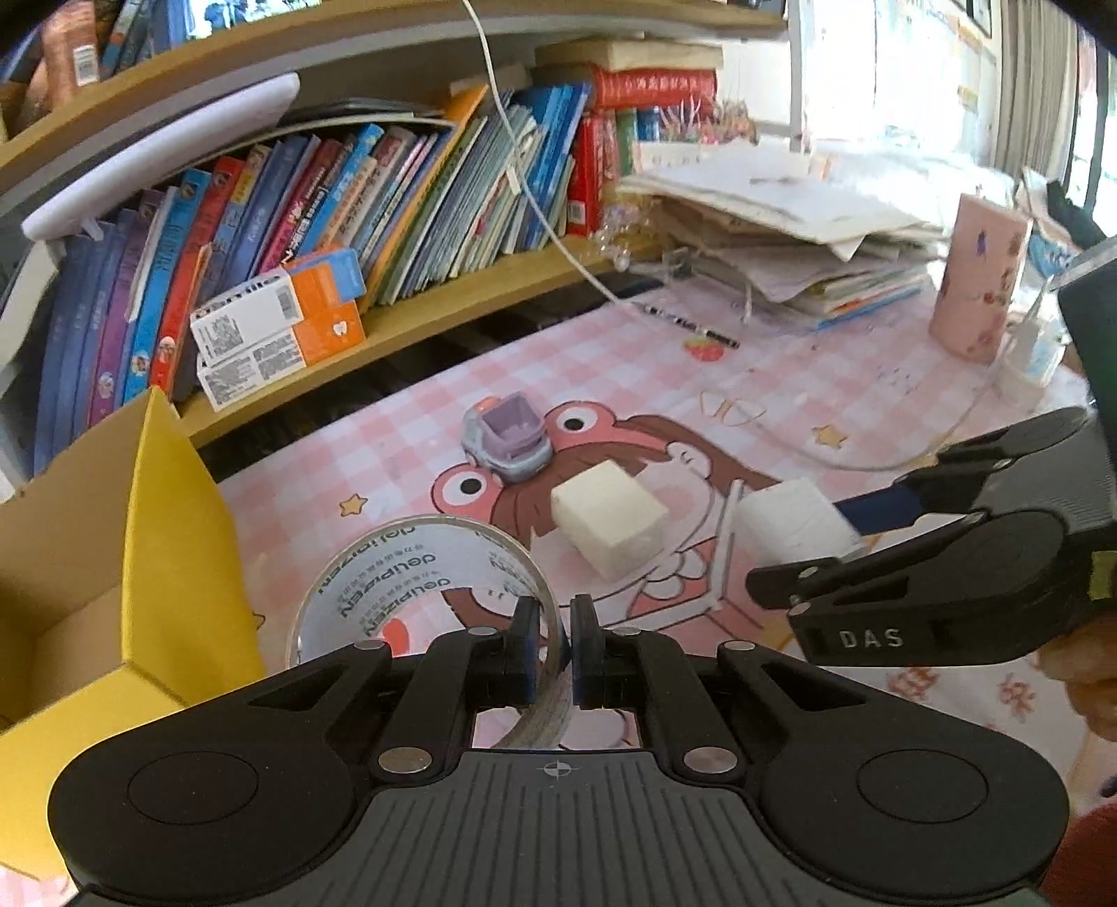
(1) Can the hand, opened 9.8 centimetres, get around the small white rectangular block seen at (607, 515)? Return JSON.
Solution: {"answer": true}
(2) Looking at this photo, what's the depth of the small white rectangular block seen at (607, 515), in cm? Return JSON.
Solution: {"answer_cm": 26.2}
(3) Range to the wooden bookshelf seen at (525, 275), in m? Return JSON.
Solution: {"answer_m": 0.482}
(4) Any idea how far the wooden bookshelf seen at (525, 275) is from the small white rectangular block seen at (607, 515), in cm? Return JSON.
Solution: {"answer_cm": 31.5}
